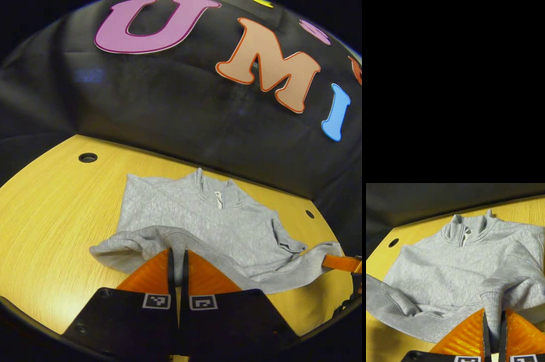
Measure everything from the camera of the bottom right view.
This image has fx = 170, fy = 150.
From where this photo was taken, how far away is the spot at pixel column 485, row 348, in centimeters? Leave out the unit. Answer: 9.2
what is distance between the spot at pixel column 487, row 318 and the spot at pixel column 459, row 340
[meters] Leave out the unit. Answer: 0.036
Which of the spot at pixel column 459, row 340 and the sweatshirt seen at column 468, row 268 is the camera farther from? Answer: sweatshirt seen at column 468, row 268
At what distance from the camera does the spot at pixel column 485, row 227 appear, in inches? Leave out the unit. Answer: 15.3
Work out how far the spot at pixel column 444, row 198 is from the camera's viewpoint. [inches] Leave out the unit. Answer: 19.9
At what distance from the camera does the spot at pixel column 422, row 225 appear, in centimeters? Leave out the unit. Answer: 60.7
